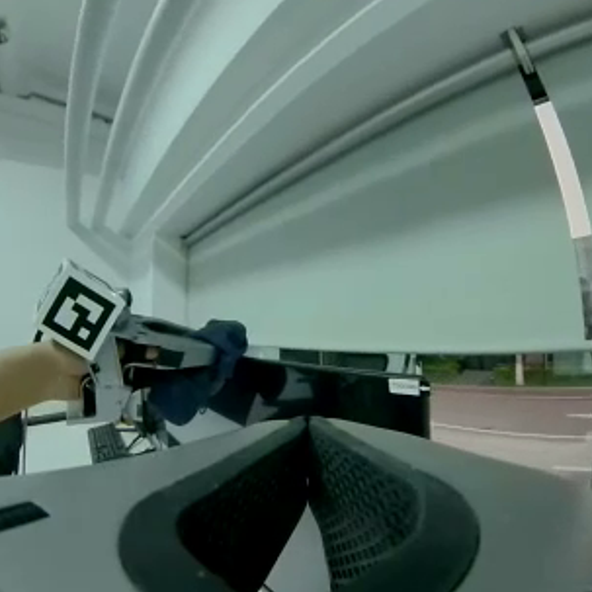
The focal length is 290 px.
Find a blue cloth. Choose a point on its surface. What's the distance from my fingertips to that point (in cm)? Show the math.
Where the fingertips would meet: pixel (290, 417), depth ≈ 10.7 cm
Blue cloth: pixel (180, 395), depth ≈ 30.6 cm
Forward = object depth - fingertip depth = 30.6 - 10.7 = 19.9 cm
Right of the fingertips ≈ -13.7 cm
Down from the fingertips ≈ 7.9 cm
Distance = √(forward² + right² + down²) = √(19.9² + (-13.7)² + 7.9²) = 25.4 cm
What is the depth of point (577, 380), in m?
0.398
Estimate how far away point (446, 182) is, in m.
0.601
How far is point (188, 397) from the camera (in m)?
0.309
